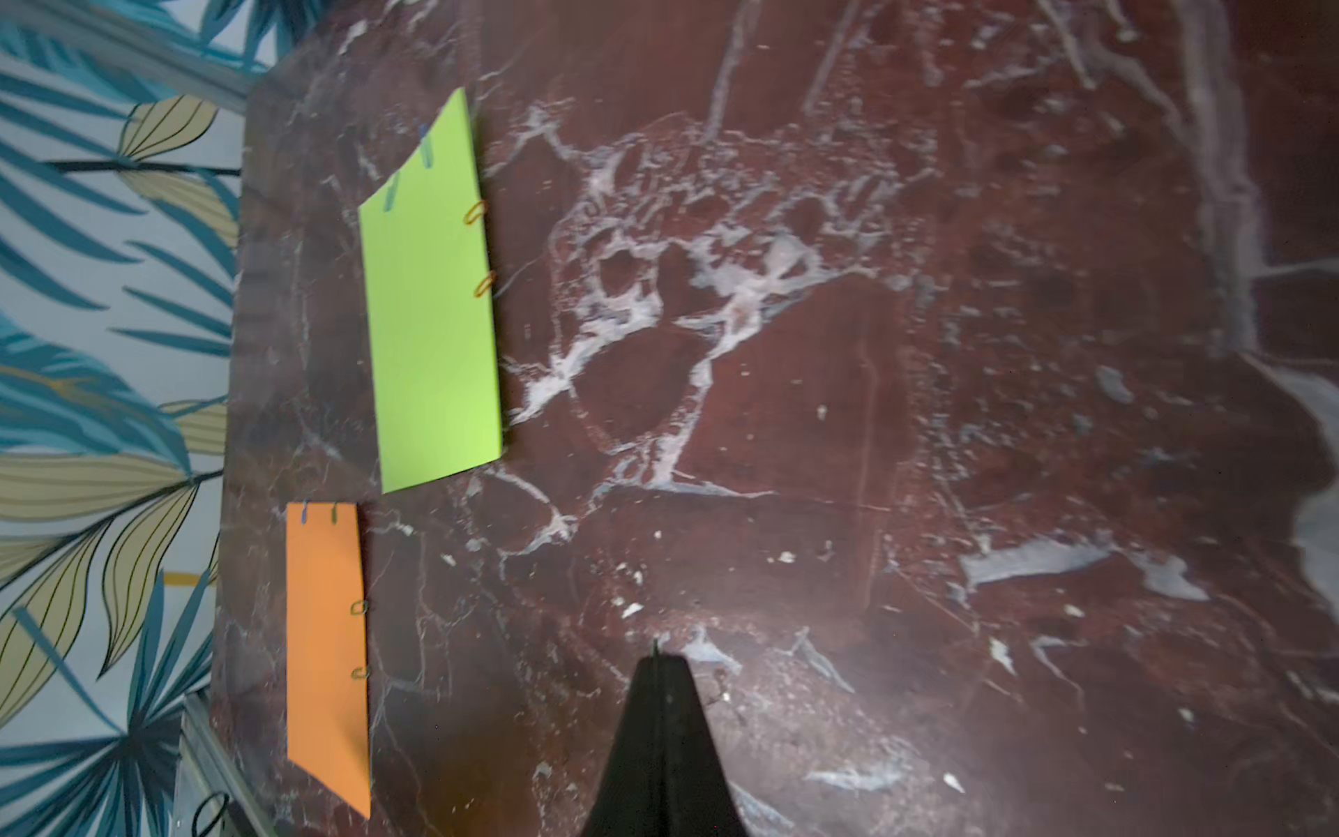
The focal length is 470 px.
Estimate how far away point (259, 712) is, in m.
0.47
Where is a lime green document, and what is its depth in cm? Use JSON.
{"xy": [425, 254], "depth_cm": 31.3}
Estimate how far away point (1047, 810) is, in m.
0.13
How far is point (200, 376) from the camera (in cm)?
60.4
